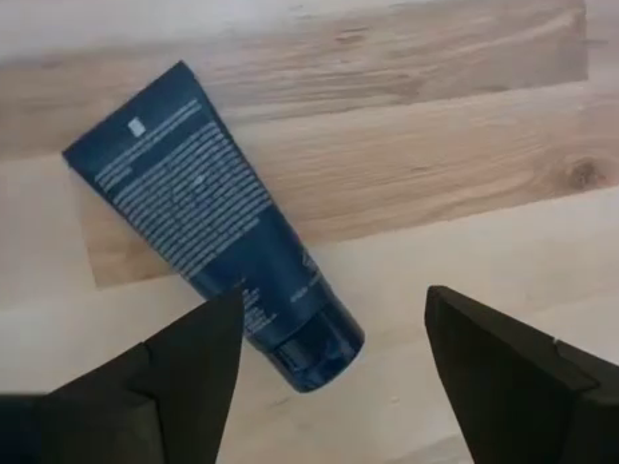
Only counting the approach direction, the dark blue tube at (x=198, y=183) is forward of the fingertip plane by 2 cm.
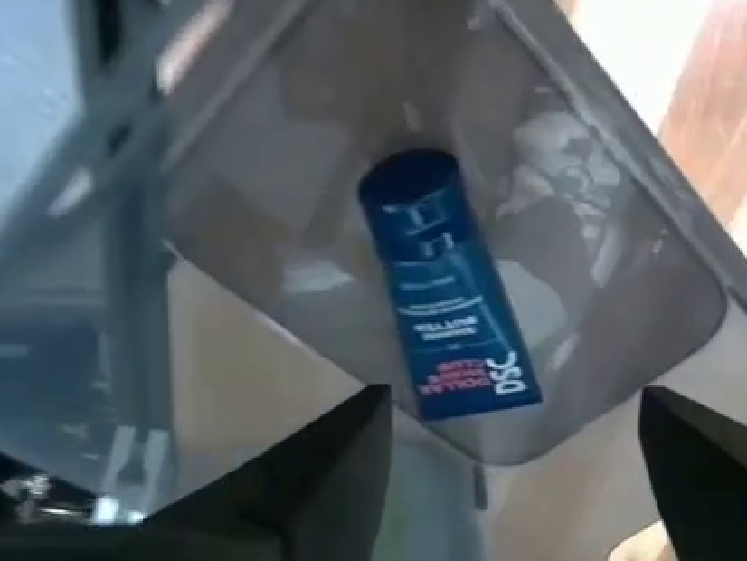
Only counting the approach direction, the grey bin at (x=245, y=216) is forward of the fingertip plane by 9 cm.
